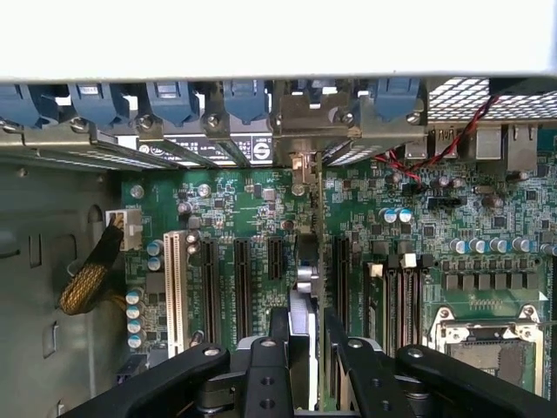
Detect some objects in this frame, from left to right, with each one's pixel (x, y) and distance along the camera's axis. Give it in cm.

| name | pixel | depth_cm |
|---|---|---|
| blue plastic clip | [31, 106] | 9.0 |
| blue plastic clip | [104, 104] | 9.1 |
| white expansion slot | [175, 254] | 20.3 |
| blue plastic clip | [177, 103] | 9.1 |
| black expansion slot | [210, 269] | 21.2 |
| black expansion slot | [242, 246] | 21.0 |
| blue plastic clip | [247, 101] | 9.1 |
| black expansion slot | [274, 244] | 21.1 |
| black expansion slot | [341, 252] | 21.2 |
| black expansion slot | [390, 339] | 21.8 |
| blue plastic clip | [394, 97] | 9.1 |
| green motherboard | [399, 257] | 20.5 |

